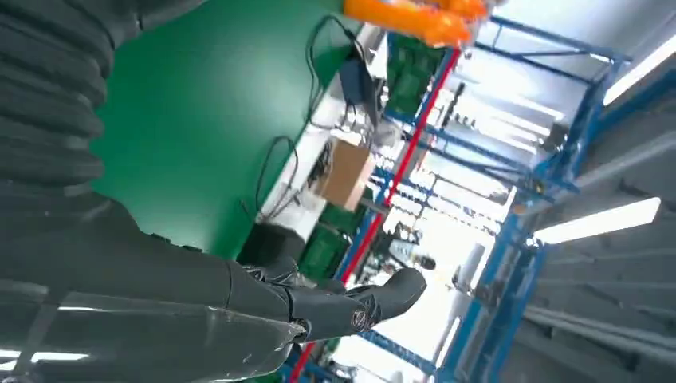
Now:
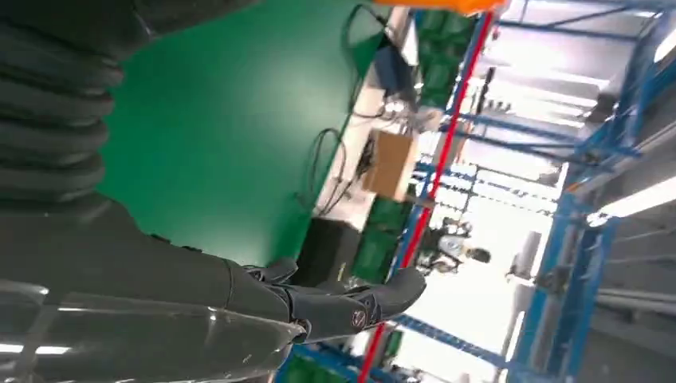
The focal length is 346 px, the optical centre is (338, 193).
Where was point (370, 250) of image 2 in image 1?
[318, 250]
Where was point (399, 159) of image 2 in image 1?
[354, 170]
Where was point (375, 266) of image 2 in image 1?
[322, 265]
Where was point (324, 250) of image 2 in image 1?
[263, 257]
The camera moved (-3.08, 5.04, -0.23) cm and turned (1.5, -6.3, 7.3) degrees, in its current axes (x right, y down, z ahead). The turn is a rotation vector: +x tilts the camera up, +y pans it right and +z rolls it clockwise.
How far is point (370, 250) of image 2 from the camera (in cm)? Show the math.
Same point in image 1: (318, 250)
Lens distortion: small
Corrected for the turn = (318, 250) rotated by (-1.5, 6.3, -7.3) degrees = (364, 259)
Disparity in y = 259 - 250 = 9 px, too small to triangulate
Depth by eye ≈ 234.7 cm
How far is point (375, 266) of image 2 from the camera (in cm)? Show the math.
Same point in image 1: (322, 265)
Lens distortion: small
Corrected for the turn = (322, 265) rotated by (-1.5, 6.3, -7.3) degrees = (370, 274)
Disparity in y = 274 - 266 = 8 px, too small to triangulate
Depth by eye ≈ 233.5 cm
